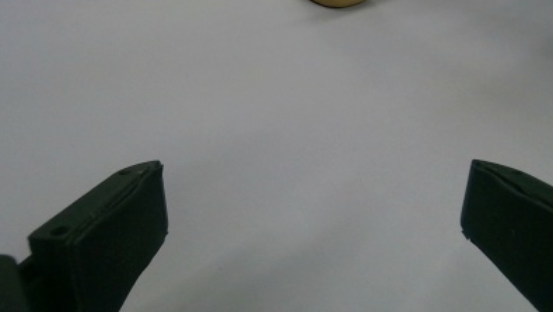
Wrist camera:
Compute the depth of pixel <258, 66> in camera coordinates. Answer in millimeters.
I'd estimate 234 millimeters.
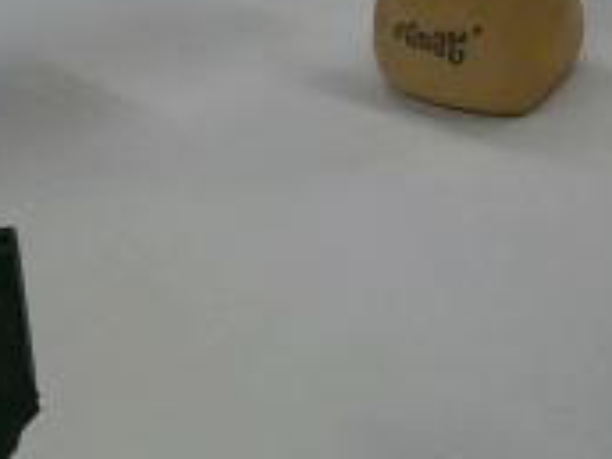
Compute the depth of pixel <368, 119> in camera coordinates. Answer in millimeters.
I'd estimate 318 millimeters.
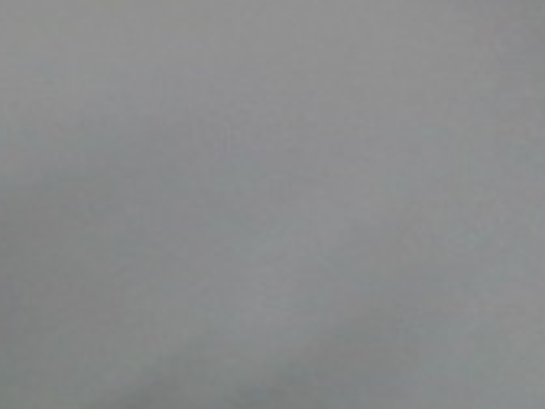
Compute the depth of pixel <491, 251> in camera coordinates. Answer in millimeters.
I'd estimate 169 millimeters.
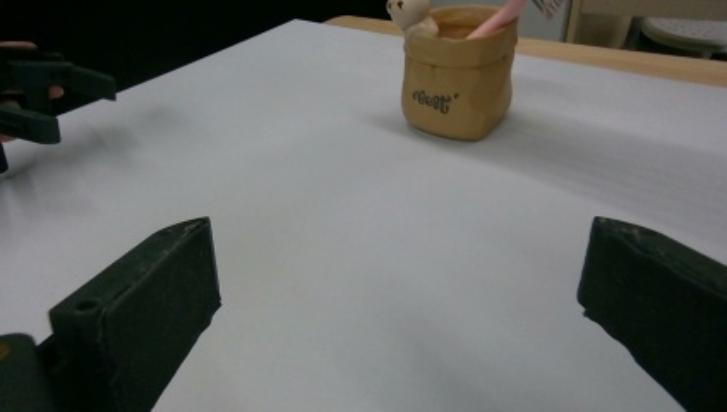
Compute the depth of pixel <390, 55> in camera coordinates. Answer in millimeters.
I'd estimate 443 millimeters.
